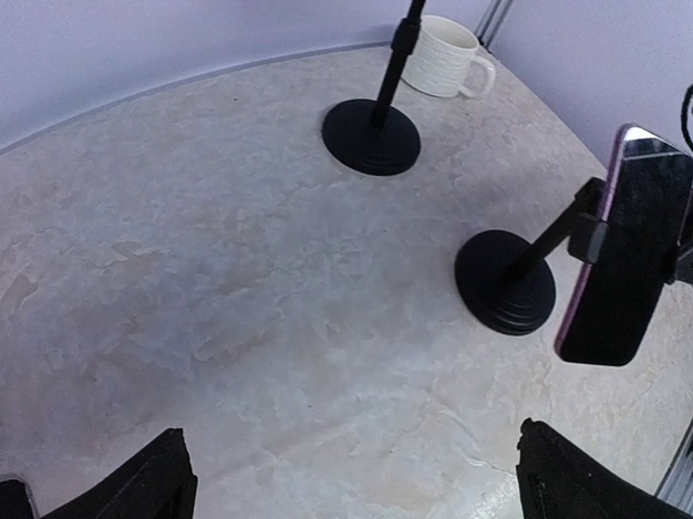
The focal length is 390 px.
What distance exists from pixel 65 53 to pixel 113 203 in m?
0.196

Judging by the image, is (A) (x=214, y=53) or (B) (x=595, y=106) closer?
(A) (x=214, y=53)

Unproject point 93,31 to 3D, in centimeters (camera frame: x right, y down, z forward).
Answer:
(-27.6, -24.8, 31.3)

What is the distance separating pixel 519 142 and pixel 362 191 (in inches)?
10.78

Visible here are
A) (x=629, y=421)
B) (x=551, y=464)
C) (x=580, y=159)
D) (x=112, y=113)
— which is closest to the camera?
(x=551, y=464)

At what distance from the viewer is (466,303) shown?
346mm

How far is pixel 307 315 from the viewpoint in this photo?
0.313m

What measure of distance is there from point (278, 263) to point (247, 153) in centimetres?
13.2

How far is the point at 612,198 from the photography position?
0.176 m

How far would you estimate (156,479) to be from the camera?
0.244ft

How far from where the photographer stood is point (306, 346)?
0.299 metres

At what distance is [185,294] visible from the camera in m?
0.297

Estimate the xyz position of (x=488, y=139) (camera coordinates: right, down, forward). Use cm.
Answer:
(18.9, -15.9, 48.2)

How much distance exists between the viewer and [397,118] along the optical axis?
0.431 m

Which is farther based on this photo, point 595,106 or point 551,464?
point 595,106

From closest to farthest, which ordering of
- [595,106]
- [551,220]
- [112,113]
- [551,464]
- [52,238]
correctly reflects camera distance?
[551,464] → [52,238] → [112,113] → [551,220] → [595,106]

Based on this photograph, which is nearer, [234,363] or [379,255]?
[234,363]

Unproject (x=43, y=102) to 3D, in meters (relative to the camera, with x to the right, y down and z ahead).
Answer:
(-0.356, -0.184, 0.337)

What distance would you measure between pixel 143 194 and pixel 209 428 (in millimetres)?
221

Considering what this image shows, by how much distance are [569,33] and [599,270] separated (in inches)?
24.01

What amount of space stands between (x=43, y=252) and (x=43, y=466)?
0.186 m

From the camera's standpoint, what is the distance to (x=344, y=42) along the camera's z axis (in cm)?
53.8

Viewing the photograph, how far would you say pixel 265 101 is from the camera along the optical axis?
16.78 inches
